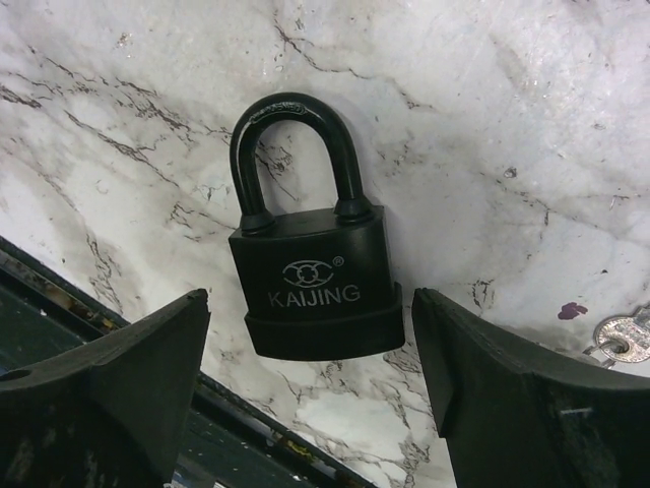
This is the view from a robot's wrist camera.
### Scanning the photo from top to bottom, which of the black padlock or the shackle would you reach last?
the black padlock

### Counting pixel rows from the top of the image, which of the shackle or the black padlock has the lower row index?
the shackle

